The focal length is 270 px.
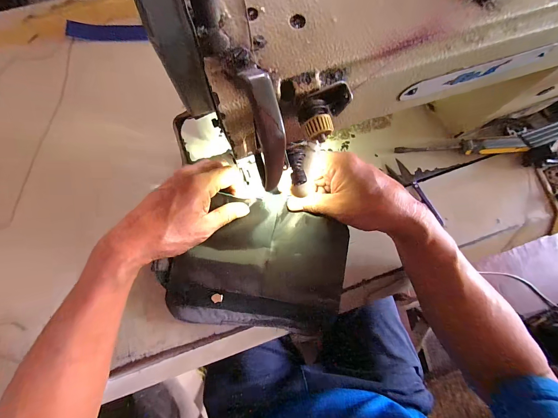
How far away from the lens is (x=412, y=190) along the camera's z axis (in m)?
0.349

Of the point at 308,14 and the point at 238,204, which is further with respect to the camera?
the point at 238,204

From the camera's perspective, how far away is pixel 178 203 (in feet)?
0.774

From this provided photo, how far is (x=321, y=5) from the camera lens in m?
0.135

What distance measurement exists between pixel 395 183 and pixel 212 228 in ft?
0.590

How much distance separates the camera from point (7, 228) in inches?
12.64

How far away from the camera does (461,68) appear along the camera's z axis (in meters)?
0.164

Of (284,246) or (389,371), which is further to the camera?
(389,371)

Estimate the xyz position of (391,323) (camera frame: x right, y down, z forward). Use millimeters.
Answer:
(204, 207, 495)

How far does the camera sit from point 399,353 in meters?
0.476

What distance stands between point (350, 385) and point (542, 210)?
0.377 m

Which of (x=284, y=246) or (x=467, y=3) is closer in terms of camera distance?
(x=467, y=3)

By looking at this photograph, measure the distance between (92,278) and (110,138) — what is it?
209 millimetres

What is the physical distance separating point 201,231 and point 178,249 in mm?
25

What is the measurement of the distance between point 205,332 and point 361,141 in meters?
0.305

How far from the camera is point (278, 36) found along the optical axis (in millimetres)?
132

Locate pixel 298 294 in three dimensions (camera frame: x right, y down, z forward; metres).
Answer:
(0.022, 0.094, 0.302)

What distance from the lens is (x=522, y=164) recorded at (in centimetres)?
35.3

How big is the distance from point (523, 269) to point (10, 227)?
1.590 meters

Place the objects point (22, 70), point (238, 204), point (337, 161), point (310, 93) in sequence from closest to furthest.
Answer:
point (310, 93) < point (337, 161) < point (238, 204) < point (22, 70)

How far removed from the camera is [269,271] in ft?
0.988

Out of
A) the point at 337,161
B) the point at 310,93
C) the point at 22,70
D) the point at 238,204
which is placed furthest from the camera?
the point at 22,70

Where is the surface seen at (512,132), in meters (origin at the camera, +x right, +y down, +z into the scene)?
(0.302, -0.099, 0.353)
